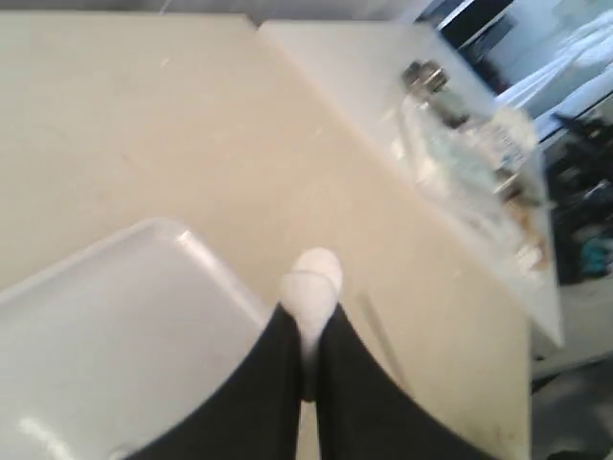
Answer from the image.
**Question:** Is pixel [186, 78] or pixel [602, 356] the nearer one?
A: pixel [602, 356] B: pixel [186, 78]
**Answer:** B

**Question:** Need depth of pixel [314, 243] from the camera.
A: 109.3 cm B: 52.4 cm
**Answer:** B

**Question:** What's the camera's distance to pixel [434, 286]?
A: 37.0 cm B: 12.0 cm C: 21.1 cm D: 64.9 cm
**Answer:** D

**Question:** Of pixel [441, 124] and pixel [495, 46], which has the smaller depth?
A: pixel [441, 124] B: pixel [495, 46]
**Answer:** A

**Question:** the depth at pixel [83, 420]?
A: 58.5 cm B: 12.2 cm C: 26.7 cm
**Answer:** C

